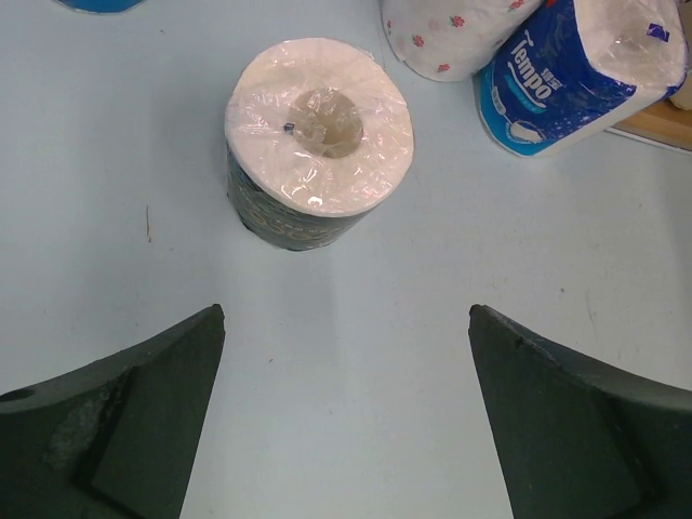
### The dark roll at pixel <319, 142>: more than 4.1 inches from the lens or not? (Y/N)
Y

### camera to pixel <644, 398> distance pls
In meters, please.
0.068 meters

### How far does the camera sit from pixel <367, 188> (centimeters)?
22.0 centimeters

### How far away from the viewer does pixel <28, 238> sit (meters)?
0.259 meters

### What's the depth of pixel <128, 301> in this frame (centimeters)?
26.9 centimeters

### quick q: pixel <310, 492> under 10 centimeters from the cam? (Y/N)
N

